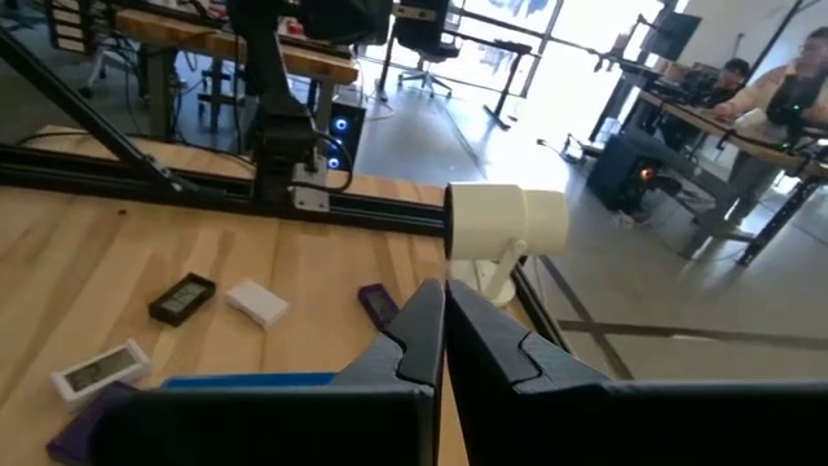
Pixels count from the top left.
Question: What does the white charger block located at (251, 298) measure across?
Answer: About 37mm.

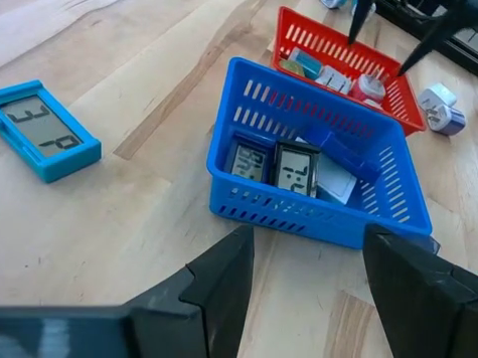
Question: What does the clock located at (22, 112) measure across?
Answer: About 39mm.

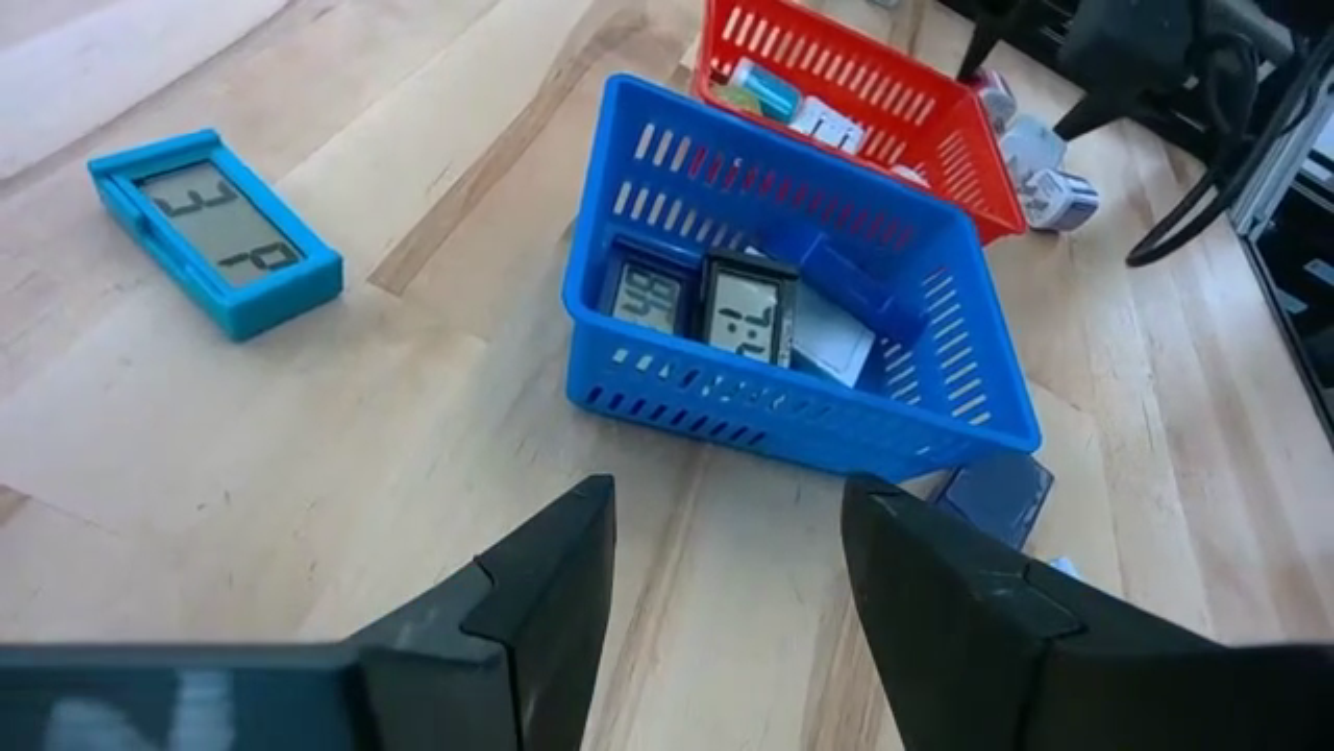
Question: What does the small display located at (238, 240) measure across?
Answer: About 21mm.

